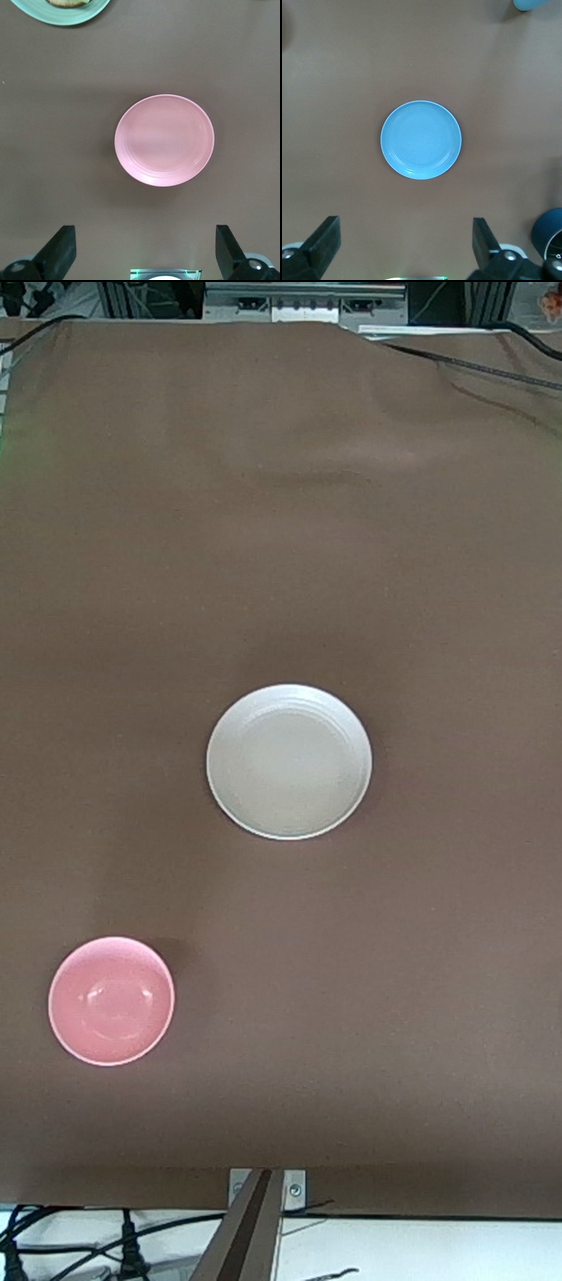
Operator: What's the distance from my viewpoint to the pink plate at pixel (164, 140) in centimetres?
Robot: 49.3 centimeters
Operator: How do point (243, 276) and point (208, 55) compare, which is closer to the camera?
Robot: point (243, 276)
Operator: camera distance: point (5, 121) less than point (142, 221)? (yes/no)
Robot: yes
Operator: What is the true 3D distance from point (215, 117) to point (208, 55) in centimetres?
Robot: 12.2 centimeters
Operator: Point (133, 217) or point (215, 117): which one is farther away from the camera?
Robot: point (133, 217)
Operator: camera to point (174, 258) distance pls
In centimetres, please.
Robot: 61.9 centimeters
